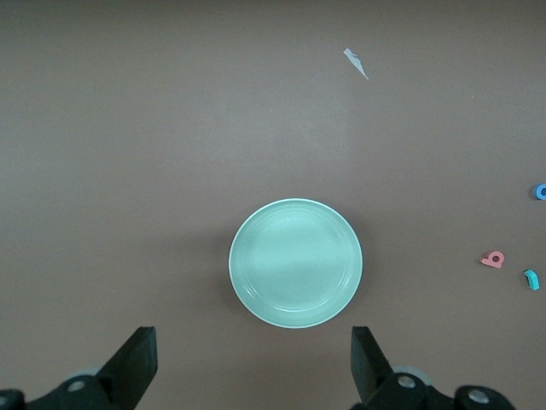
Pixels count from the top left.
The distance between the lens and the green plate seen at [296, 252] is 50.5 cm.
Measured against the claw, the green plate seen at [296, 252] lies right.
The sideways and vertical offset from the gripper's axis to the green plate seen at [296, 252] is 4.1 cm right and 3.4 cm down.
